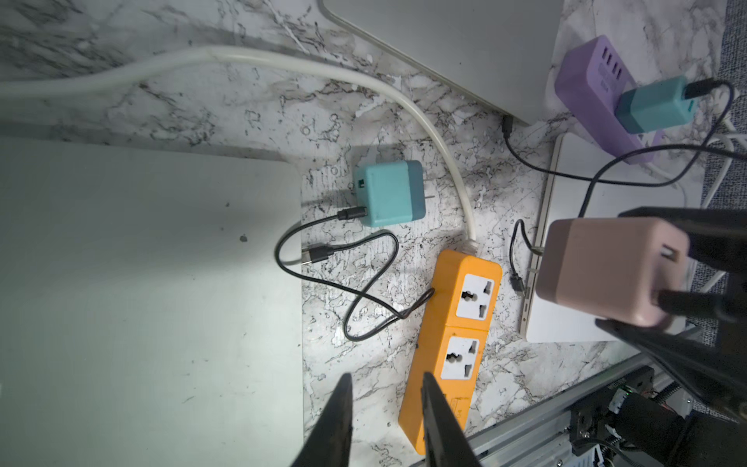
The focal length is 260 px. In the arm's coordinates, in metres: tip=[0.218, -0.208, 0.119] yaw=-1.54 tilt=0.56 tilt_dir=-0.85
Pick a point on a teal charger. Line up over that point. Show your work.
Teal charger: pixel (390, 192)
Where the gripper would land: (318, 295)
Gap right in the image ≈ 0.044 m
Gap up in the image ≈ 0.069 m
Image right, in the arm's axes = (cos(yaw), sin(yaw)) = (cos(-1.54), sin(-1.54)) = (0.031, -1.000)
Image up, in the arm's axes = (-sin(yaw), cos(yaw)) = (1.000, 0.031)
Move = gap right × image right + gap up × image up = 0.044 × (0.031, -1.000) + 0.069 × (1.000, 0.031) = (0.070, -0.042) m
New position = tip + move = (0.218, -0.208) + (0.070, -0.042) = (0.288, -0.250) m
Distance to move = √(0.070² + (-0.042)²) = 0.082 m
Lined up to begin with (within 0.02 m)? 0.082 ≥ 0.02, so no
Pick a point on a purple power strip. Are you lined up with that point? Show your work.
Purple power strip: pixel (592, 81)
Where the gripper would land: (318, 295)
Gap right in the image ≈ 0.256 m
Gap up in the image ≈ 0.168 m
Image right, in the arm's axes = (cos(yaw), sin(yaw)) = (cos(-1.54), sin(-1.54)) = (0.031, -1.000)
Image up, in the arm's axes = (-sin(yaw), cos(yaw)) = (1.000, 0.031)
Move = gap right × image right + gap up × image up = 0.256 × (0.031, -1.000) + 0.168 × (1.000, 0.031) = (0.176, -0.251) m
New position = tip + move = (0.218, -0.208) + (0.176, -0.251) = (0.394, -0.459) m
Distance to move = √(0.176² + (-0.251)²) = 0.307 m
Lined up (within 0.02 m)? 0.307 ≥ 0.02, so no
